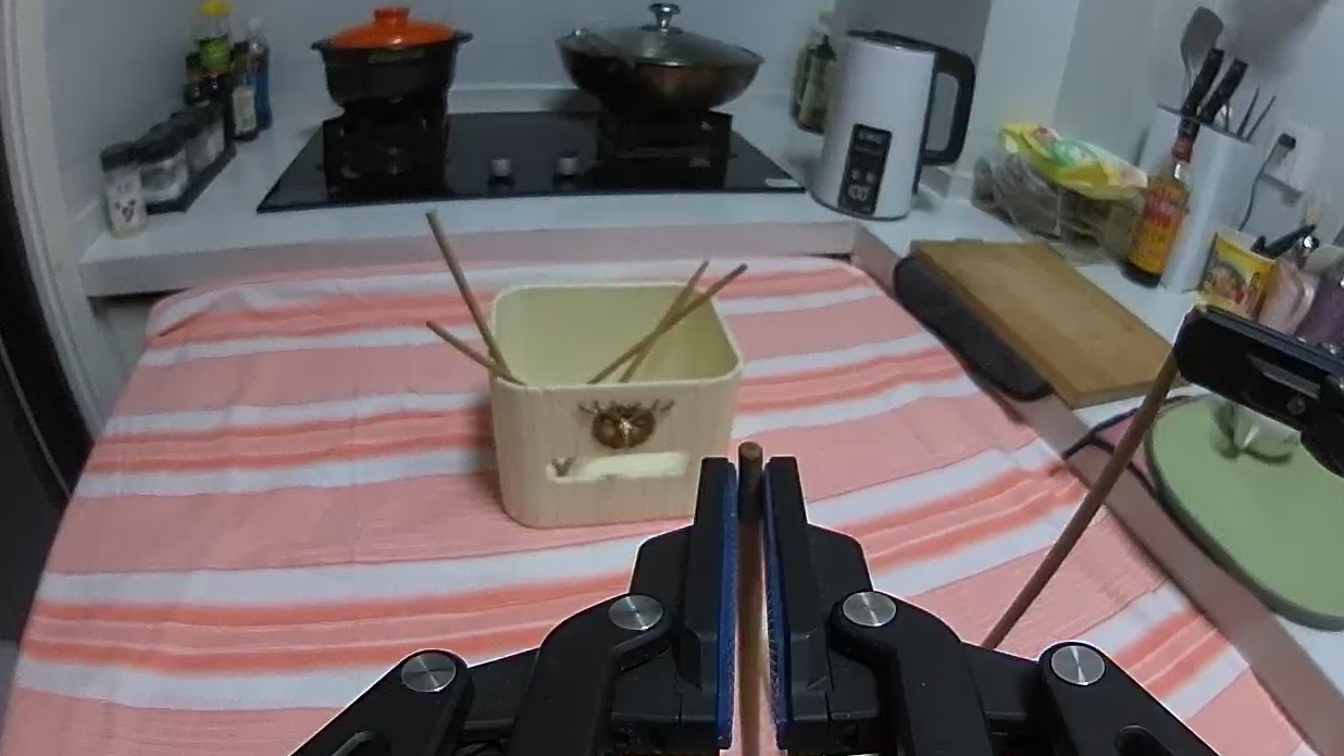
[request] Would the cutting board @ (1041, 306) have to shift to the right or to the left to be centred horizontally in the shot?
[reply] Left
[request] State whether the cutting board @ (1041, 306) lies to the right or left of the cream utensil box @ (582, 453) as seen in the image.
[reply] Right
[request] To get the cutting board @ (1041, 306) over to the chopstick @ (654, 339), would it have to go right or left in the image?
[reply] Left
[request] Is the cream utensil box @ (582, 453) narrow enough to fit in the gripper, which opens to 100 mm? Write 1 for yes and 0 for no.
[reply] 0
